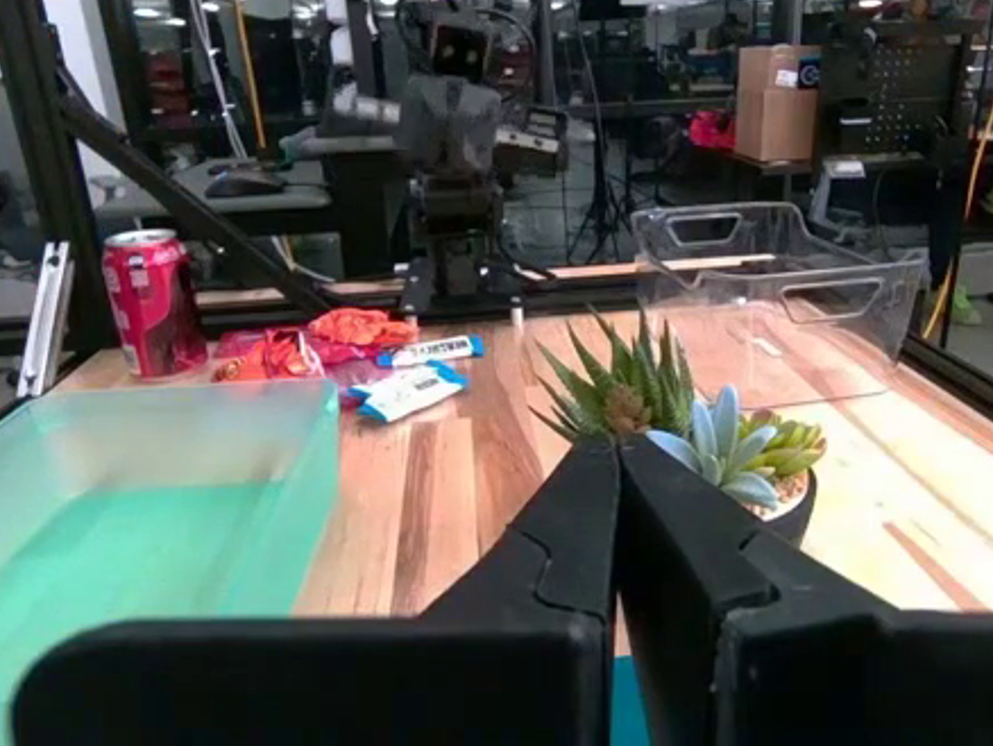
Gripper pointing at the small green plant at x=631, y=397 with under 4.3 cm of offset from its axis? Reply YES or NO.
NO
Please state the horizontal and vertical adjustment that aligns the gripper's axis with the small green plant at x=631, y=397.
2.5 cm to the right; 8.8 cm down.
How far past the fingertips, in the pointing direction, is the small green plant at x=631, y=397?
About 21.0 cm.
